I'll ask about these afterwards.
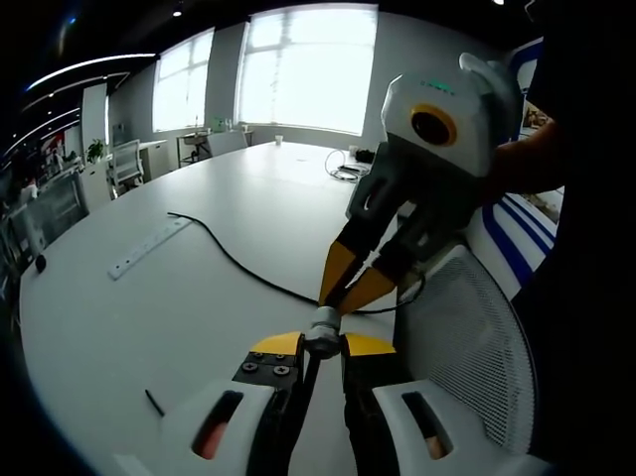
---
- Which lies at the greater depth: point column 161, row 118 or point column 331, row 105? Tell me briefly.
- That would be point column 161, row 118.
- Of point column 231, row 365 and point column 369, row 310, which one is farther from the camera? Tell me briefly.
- The more distant is point column 369, row 310.
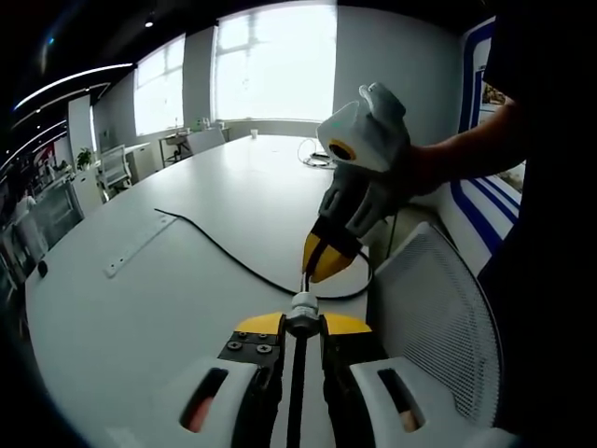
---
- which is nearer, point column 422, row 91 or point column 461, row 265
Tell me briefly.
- That's point column 461, row 265.
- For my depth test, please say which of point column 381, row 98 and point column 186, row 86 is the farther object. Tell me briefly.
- The more distant is point column 186, row 86.
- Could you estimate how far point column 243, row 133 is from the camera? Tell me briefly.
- The camera is 2.47 metres from point column 243, row 133.
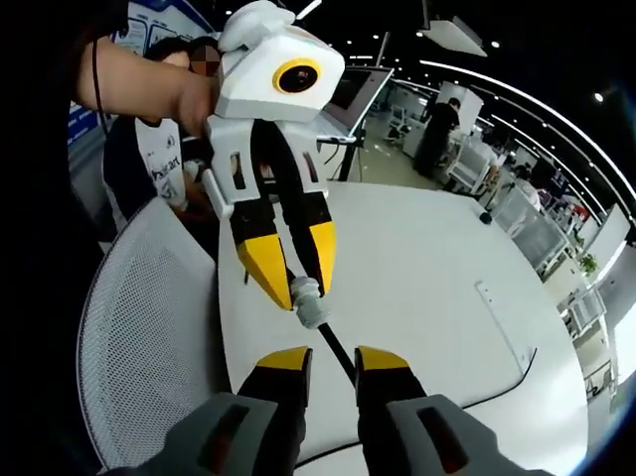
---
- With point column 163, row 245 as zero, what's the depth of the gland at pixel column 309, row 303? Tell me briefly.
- My estimate is -0.11 metres.
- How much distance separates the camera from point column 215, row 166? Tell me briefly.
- It's 0.11 metres away.
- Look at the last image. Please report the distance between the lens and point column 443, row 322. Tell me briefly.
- It's about 0.36 metres away.
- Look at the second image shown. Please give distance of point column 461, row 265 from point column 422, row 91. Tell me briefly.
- Approximately 2.30 metres.
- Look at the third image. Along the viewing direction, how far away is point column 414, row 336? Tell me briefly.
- I'd estimate 0.33 metres.
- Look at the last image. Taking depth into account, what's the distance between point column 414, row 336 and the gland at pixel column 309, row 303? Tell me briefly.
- approx 0.29 metres
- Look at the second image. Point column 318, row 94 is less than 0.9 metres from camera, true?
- no
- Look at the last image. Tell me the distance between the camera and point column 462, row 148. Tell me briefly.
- That's 2.19 metres.
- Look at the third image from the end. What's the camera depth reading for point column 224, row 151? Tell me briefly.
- That's 1.41 metres.
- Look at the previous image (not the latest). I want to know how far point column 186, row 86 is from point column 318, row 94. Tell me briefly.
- ~2.20 metres
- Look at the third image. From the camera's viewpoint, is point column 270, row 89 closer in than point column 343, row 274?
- yes
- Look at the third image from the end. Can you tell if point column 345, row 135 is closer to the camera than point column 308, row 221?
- no
